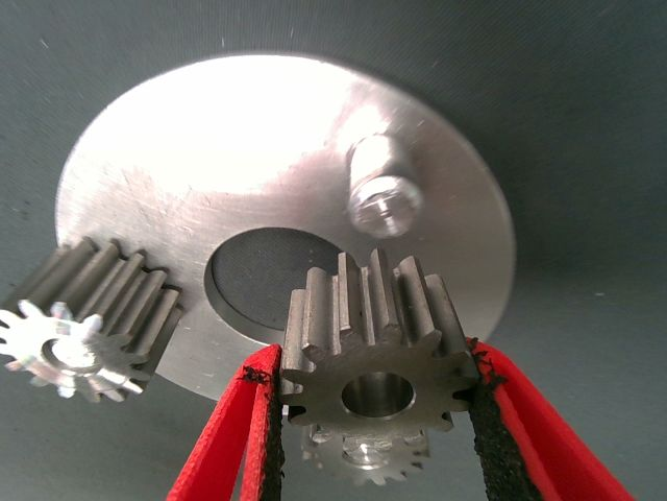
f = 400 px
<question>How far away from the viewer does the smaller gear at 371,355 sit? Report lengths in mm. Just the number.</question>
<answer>76</answer>
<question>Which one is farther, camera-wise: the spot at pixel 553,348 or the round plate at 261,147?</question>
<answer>spot at pixel 553,348</answer>
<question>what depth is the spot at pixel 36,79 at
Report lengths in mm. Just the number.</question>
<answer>96</answer>
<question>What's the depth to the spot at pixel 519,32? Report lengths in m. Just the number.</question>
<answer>0.087</answer>
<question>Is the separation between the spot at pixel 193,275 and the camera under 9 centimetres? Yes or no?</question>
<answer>no</answer>
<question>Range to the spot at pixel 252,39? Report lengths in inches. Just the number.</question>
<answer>3.5</answer>
